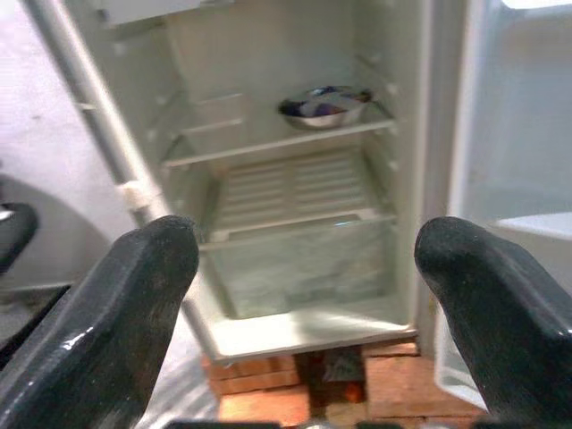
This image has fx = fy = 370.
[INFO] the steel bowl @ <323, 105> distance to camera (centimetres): 58.6
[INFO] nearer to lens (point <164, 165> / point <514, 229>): point <514, 229>
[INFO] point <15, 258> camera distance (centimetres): 85.3
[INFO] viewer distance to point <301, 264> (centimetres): 72.2
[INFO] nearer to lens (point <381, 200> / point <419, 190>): point <419, 190>
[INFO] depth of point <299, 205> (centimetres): 69.9
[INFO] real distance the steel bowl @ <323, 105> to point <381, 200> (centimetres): 20.9
